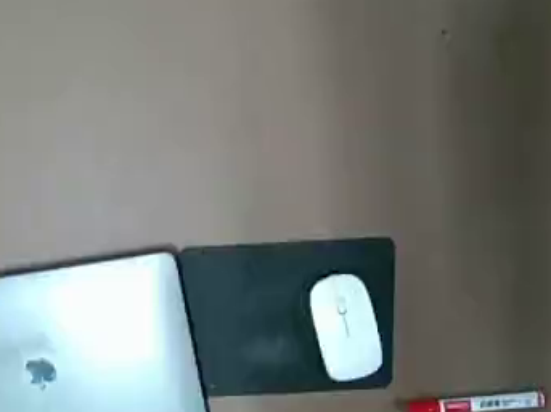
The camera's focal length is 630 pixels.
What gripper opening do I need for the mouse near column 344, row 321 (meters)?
approximately 0.057 meters
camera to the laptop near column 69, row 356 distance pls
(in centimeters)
approximately 62.0 centimeters
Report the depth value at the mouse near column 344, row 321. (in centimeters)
approximately 59.7 centimeters
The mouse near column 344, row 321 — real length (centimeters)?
approximately 10.9 centimeters
